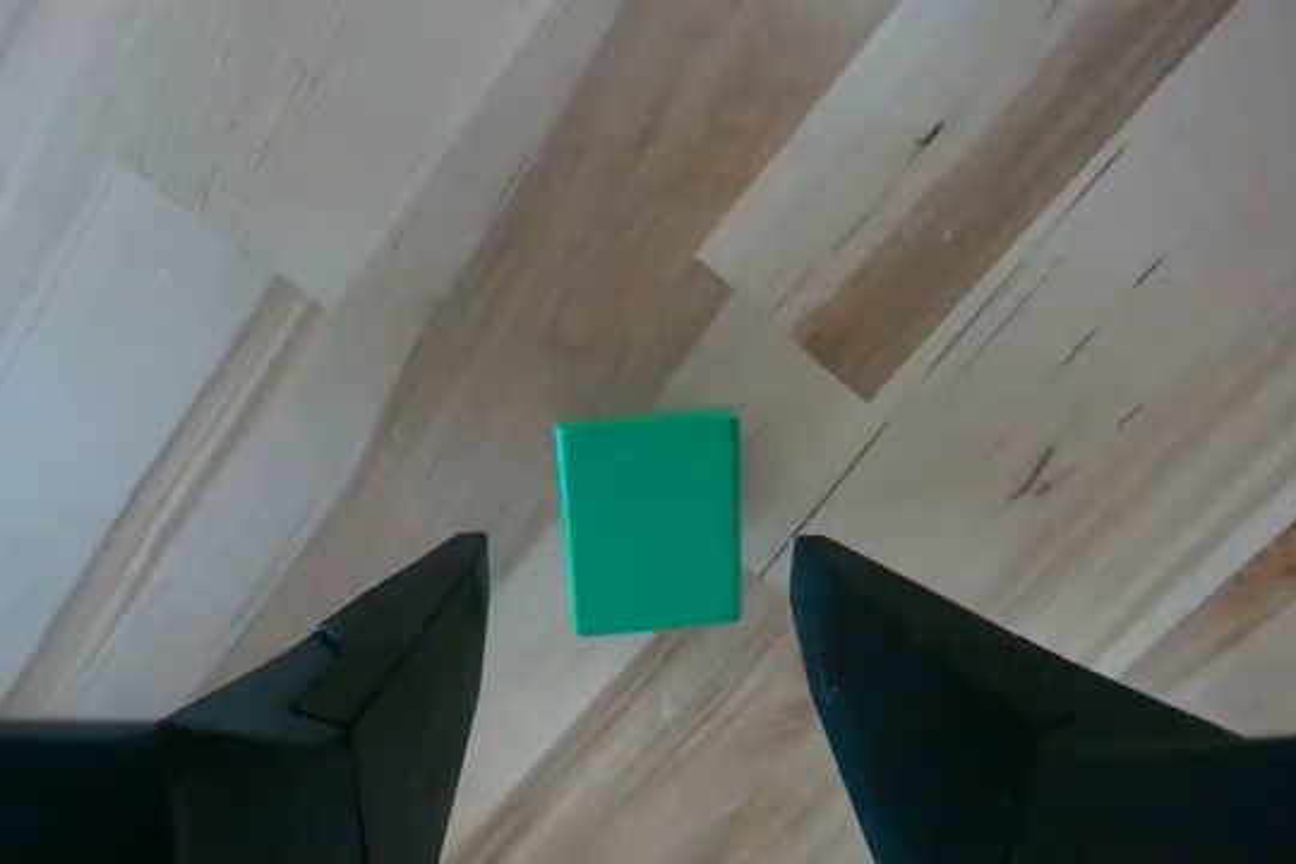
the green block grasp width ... 3.0 cm.
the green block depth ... 13.1 cm.
